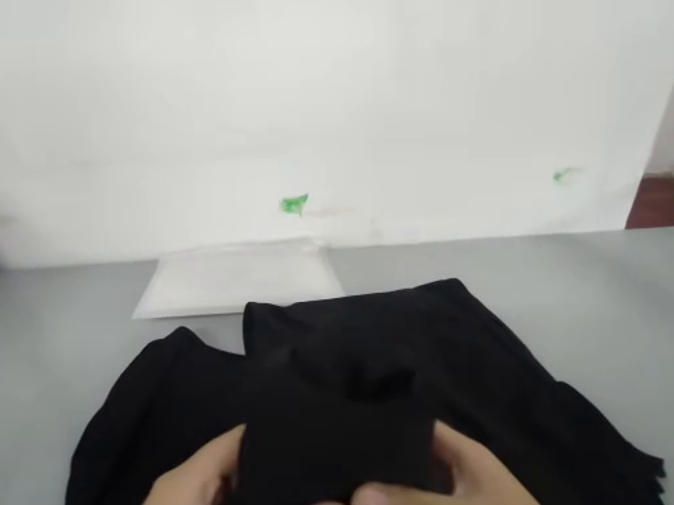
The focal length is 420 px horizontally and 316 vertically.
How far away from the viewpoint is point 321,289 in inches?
19.14

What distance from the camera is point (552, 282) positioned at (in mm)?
546

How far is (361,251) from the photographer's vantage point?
57.2 centimetres

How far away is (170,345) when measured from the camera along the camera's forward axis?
0.369 metres

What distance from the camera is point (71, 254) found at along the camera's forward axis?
521 mm

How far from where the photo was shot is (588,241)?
0.602m

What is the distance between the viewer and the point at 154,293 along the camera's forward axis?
1.462 ft

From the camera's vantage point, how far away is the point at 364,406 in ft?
0.668

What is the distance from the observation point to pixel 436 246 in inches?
23.79
